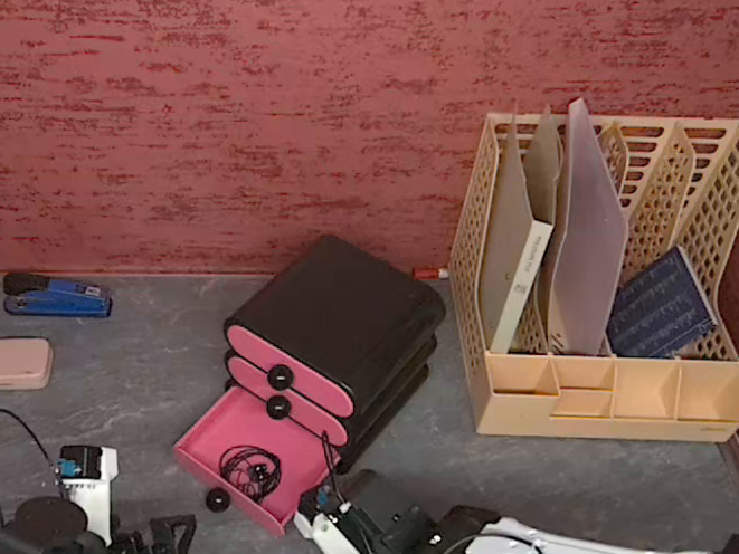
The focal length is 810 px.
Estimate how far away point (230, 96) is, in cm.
102.6
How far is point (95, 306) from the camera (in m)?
1.18
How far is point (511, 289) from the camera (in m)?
0.95
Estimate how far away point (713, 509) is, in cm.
100.0
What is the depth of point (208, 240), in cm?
121.5
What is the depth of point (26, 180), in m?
1.13
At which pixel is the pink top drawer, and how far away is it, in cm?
(314, 385), 90.1 cm
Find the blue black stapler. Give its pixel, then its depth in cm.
(26, 292), 117.1 cm
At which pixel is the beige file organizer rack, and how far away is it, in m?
(597, 280), 1.041 m
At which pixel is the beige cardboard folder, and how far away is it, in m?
(520, 248), 0.901 m
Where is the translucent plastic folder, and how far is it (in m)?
(590, 258), 1.033 m
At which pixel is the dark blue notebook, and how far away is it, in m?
(663, 307), 1.034 m
